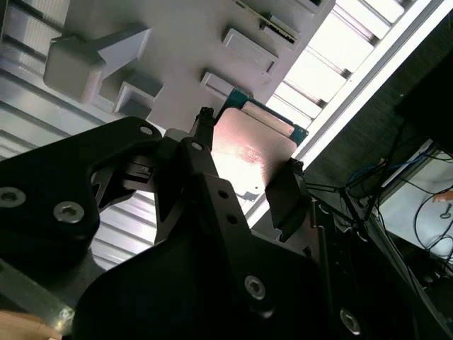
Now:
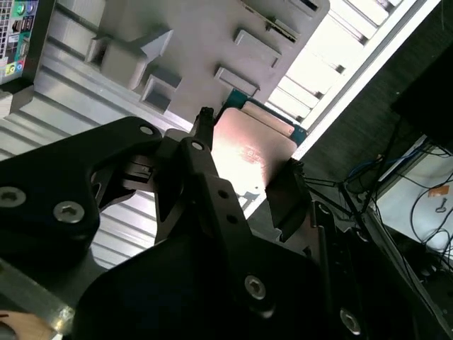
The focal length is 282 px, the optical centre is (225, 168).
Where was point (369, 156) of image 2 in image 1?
[372, 160]
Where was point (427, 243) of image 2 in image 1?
[431, 249]
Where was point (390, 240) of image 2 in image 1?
[393, 248]
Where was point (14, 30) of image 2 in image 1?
out of view
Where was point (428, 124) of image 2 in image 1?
[434, 128]
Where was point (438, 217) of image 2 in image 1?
[443, 223]
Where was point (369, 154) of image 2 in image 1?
[372, 158]
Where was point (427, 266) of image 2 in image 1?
[431, 273]
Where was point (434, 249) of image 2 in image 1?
[439, 256]
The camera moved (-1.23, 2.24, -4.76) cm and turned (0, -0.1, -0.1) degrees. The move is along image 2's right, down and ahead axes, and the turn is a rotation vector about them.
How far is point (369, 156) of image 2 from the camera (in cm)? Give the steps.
Same point in image 1: (372, 160)
Lens distortion: small
With the camera's turn undone = (372, 160) rotated by (0, 0.1, 0.1) degrees = (373, 160)
Disparity in x = 373 - 369 = 4 px, too small to triangulate
Depth: about 138.6 cm
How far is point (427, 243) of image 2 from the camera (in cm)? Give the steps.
Same point in image 1: (431, 249)
Lens distortion: small
With the camera's turn undone = (431, 249) rotated by (0, 0.1, 0.1) degrees = (432, 249)
Disparity in y = 249 - 243 = 6 px, too small to triangulate
Depth: about 150.3 cm
